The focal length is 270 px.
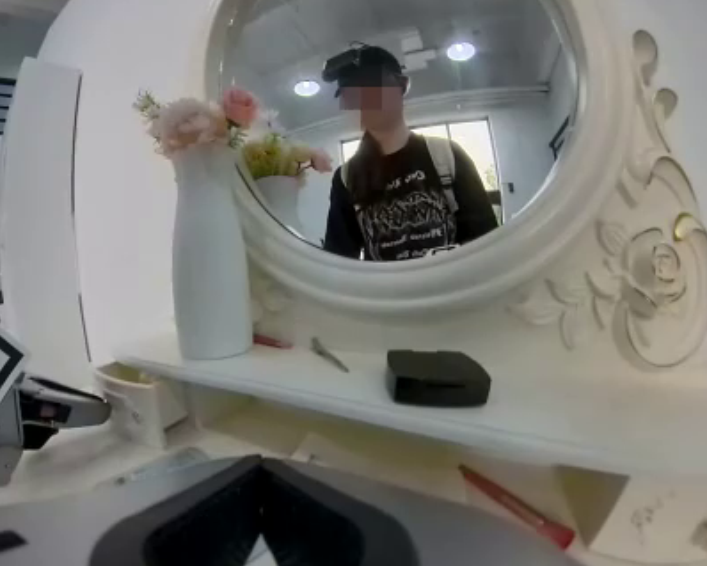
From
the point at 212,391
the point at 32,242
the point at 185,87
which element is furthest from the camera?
the point at 32,242

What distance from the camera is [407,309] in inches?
10.03

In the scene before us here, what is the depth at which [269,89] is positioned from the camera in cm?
364.7

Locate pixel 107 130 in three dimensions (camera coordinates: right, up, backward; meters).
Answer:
(-0.672, 0.501, -0.544)

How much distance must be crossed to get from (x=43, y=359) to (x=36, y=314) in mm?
155

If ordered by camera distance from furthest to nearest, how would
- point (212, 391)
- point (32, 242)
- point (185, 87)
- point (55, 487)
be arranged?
1. point (32, 242)
2. point (185, 87)
3. point (212, 391)
4. point (55, 487)

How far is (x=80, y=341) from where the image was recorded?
23.87 inches

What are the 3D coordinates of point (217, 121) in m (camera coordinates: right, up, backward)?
(-0.128, 0.174, -0.240)

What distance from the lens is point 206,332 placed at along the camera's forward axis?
242 mm

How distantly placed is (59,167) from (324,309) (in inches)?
42.44

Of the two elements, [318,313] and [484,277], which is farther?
[318,313]

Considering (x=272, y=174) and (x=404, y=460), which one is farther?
(x=272, y=174)

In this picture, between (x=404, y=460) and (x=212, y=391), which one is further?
(x=212, y=391)

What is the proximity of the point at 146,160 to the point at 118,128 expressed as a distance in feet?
0.48

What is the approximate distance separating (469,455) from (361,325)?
16.8 centimetres

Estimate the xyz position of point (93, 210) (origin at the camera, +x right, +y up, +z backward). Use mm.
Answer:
(-781, 275, -589)

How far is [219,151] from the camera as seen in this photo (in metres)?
0.25

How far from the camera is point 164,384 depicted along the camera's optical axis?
22.5 centimetres

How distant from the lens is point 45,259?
51.1cm

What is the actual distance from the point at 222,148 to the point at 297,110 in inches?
162.77

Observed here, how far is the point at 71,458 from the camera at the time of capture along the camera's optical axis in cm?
13.5

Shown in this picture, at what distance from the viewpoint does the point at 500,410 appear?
0.16 metres

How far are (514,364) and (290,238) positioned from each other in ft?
0.84
